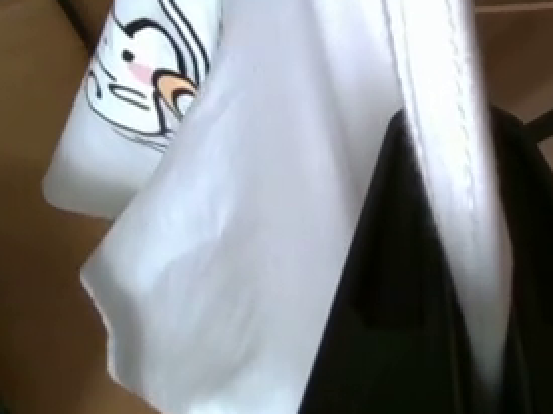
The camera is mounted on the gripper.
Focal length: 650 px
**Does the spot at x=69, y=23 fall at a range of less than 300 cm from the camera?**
Yes

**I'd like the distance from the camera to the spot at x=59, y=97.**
127 cm

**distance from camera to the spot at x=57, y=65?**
128 cm

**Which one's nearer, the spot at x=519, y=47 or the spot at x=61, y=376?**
The spot at x=519, y=47

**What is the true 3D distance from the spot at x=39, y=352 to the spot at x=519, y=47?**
94 cm

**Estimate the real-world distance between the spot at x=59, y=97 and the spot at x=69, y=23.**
15 cm

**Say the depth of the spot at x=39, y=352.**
121 cm

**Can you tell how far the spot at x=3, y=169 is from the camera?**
124 cm

